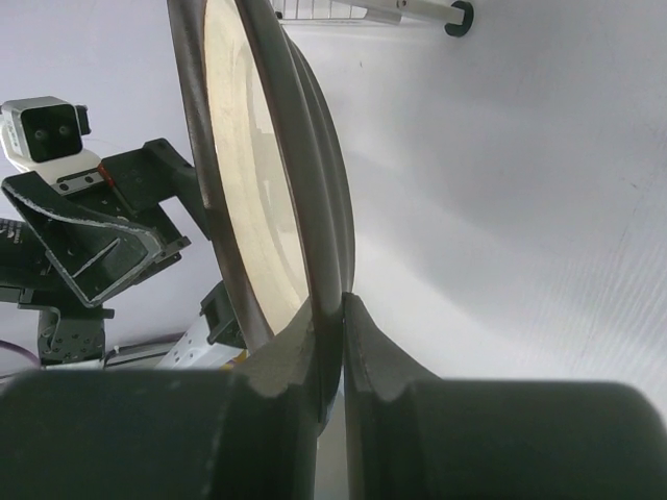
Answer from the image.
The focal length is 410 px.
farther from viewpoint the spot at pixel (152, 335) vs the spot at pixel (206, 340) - the spot at pixel (152, 335)
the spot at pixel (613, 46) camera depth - 21.5cm
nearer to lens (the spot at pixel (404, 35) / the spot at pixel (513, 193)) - the spot at pixel (513, 193)
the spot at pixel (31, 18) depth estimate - 54.1cm
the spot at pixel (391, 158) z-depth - 40.0cm
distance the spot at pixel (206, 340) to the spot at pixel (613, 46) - 46.4cm
